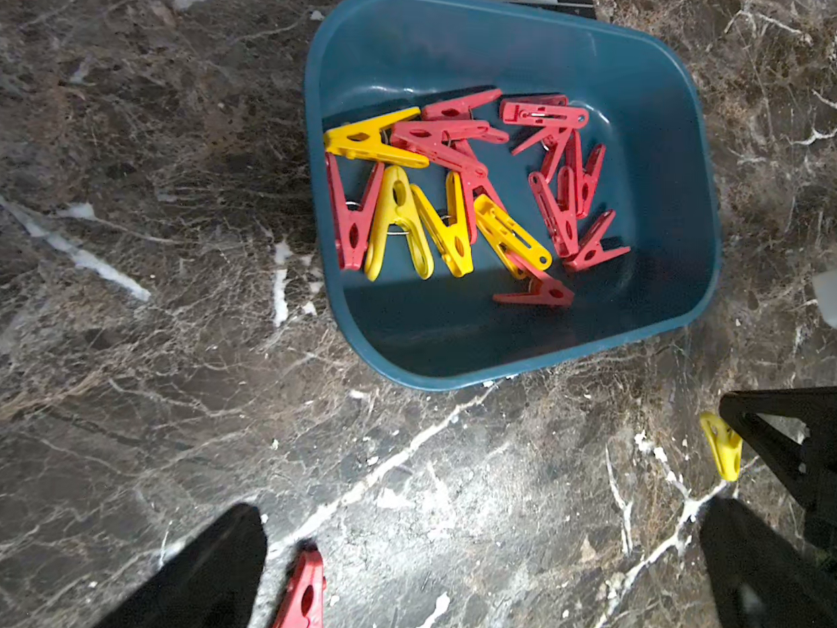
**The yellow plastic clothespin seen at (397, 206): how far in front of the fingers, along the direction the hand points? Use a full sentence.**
To be level with the yellow plastic clothespin seen at (397, 206), the gripper must still advance 16.4 cm.

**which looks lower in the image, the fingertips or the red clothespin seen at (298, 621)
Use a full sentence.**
In the image, the red clothespin seen at (298, 621) appears lower than the fingertips.

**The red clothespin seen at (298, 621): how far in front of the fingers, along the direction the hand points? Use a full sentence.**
To be level with the red clothespin seen at (298, 621), the gripper must still advance 5.1 cm.

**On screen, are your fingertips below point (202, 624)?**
No.

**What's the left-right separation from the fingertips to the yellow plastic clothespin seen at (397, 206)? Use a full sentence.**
Taken left-right from the claw, the yellow plastic clothespin seen at (397, 206) is located 4.2 cm left.

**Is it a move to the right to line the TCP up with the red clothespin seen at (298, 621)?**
no

